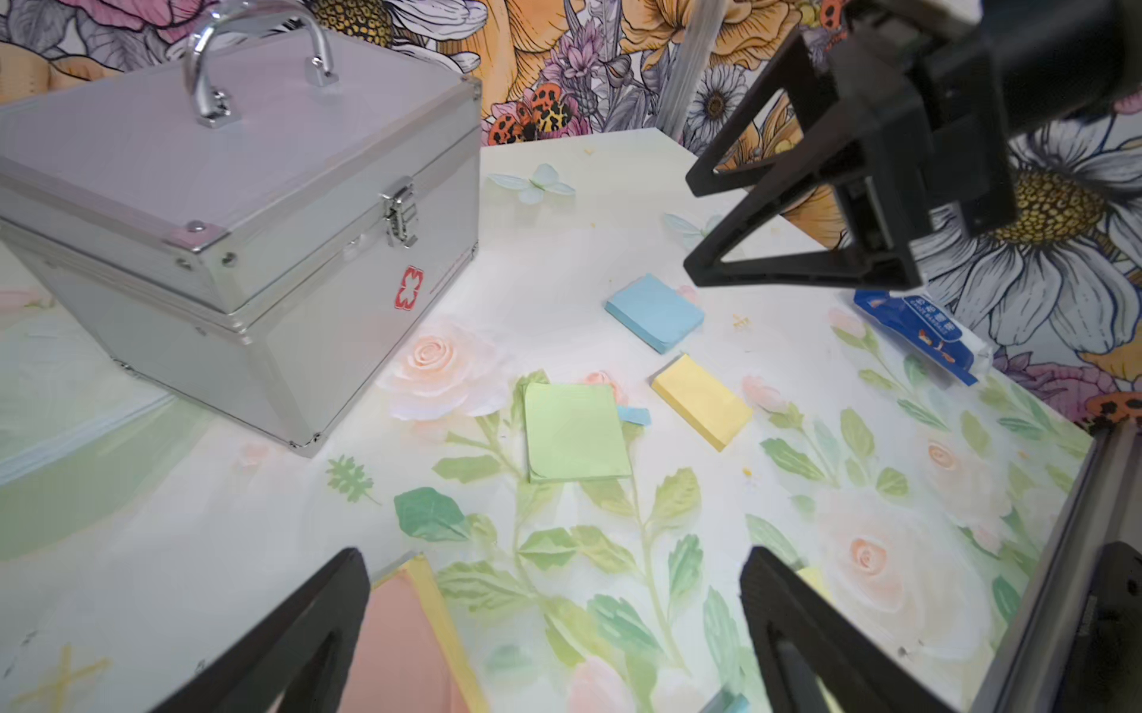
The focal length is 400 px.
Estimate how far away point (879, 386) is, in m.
0.417
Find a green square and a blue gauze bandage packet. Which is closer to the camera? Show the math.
Green square: at (577, 447), depth ≈ 31.2 cm
Blue gauze bandage packet: at (910, 315), depth ≈ 46.3 cm
Compare the depths: 31.2 < 46.3
Closer to the camera: green square
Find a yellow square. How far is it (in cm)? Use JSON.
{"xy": [696, 394], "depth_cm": 35.7}
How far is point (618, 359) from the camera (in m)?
0.380
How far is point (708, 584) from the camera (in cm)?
26.6
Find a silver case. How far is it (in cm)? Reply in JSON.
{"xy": [275, 352], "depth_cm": 20.9}
